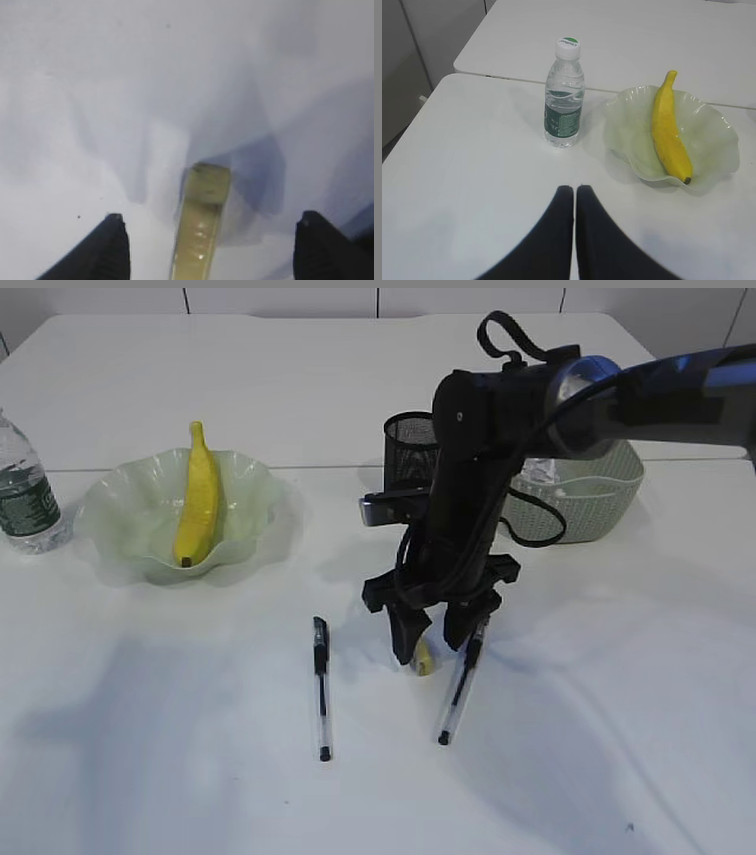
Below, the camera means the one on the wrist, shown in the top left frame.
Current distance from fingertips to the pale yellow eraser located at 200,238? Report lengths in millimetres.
That's about 6 mm.
